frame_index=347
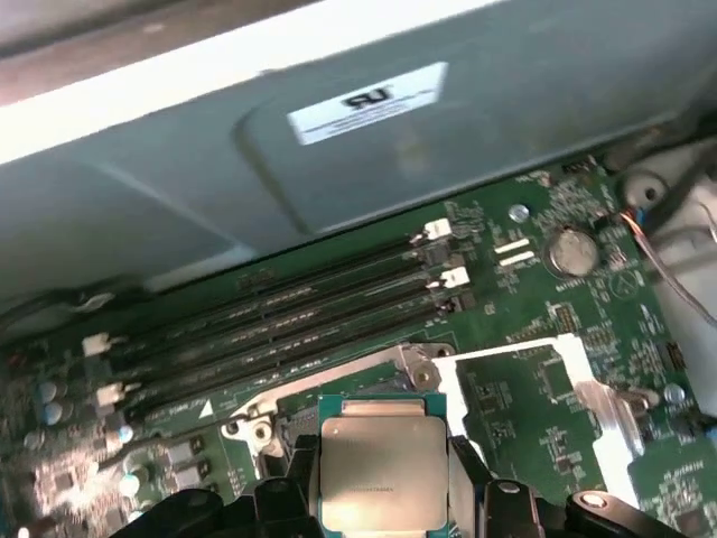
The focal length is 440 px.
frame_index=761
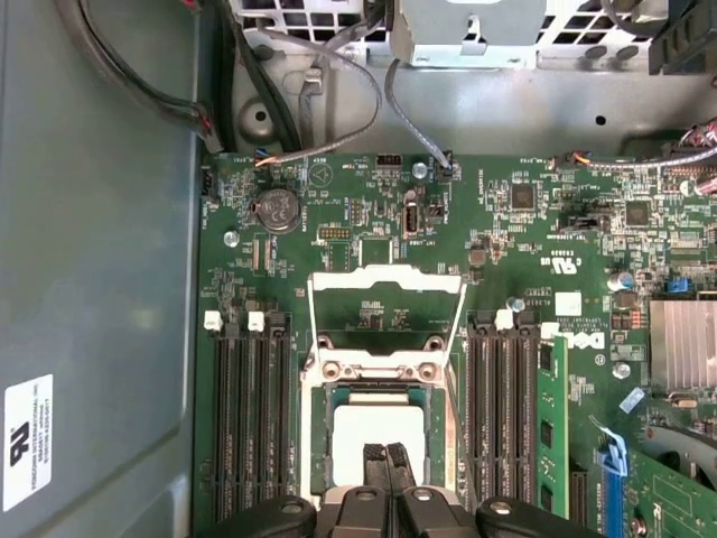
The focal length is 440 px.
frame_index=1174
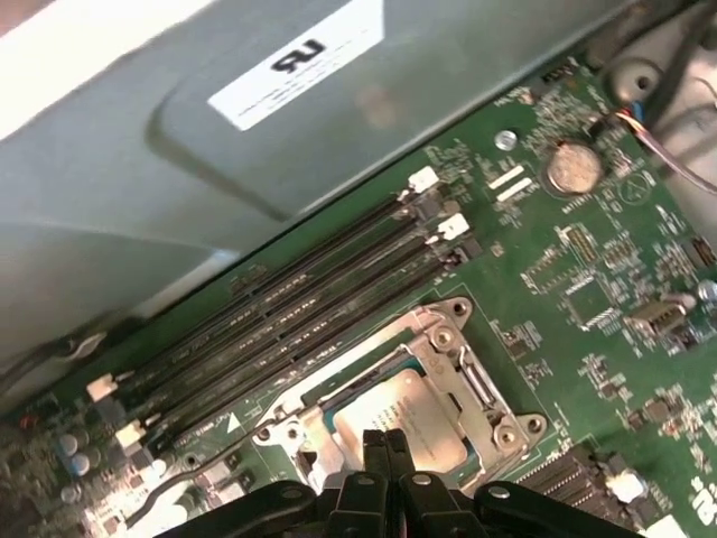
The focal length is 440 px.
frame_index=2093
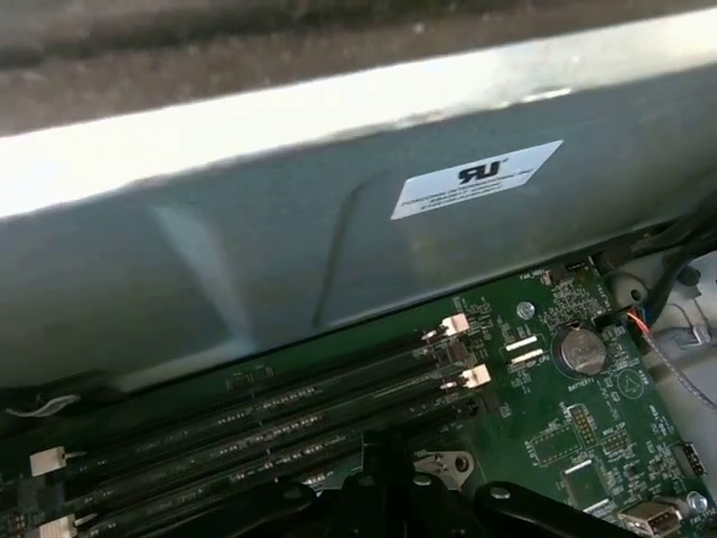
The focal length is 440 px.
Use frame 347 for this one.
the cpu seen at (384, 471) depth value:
5.7 inches
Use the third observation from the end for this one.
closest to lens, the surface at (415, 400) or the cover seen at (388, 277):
the cover seen at (388, 277)
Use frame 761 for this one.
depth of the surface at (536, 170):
8.8 inches
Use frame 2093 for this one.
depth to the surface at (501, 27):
1.4 inches
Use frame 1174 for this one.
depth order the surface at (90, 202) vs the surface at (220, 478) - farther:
the surface at (220, 478)
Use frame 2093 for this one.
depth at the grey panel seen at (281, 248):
3.1 inches
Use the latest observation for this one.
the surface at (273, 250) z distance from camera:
3.1 inches
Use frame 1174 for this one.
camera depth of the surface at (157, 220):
3.8 inches
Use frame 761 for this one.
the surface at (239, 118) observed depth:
9.5 inches
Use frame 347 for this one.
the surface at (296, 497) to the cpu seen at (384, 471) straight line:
1.8 inches
